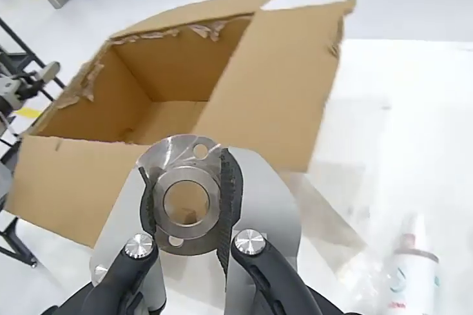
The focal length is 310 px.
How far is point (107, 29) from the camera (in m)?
3.02
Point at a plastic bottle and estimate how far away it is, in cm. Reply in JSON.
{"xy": [411, 286], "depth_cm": 27.0}
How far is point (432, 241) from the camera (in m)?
0.31
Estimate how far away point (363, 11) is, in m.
1.61
